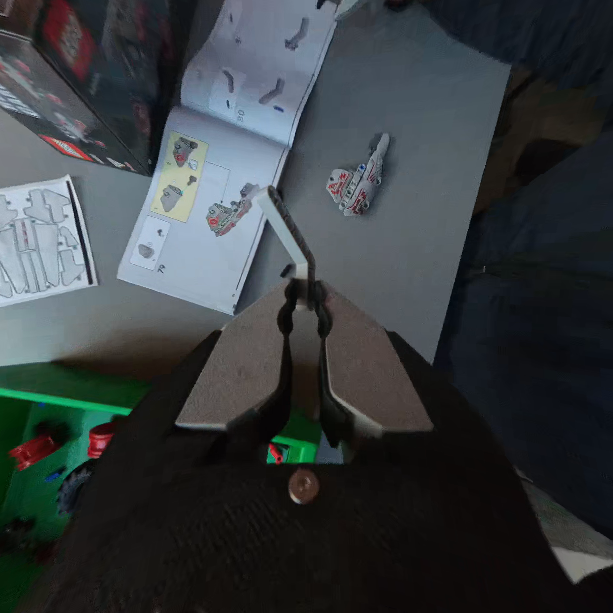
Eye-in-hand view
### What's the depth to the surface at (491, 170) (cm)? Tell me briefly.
Maybe 113.8 cm.

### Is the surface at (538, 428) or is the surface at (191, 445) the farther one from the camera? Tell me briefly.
The surface at (538, 428) is deeper.

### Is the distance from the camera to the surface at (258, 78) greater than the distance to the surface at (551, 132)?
no

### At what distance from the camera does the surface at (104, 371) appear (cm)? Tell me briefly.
26.6 cm or so.

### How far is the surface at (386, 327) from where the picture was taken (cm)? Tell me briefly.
Roughly 30.1 cm.

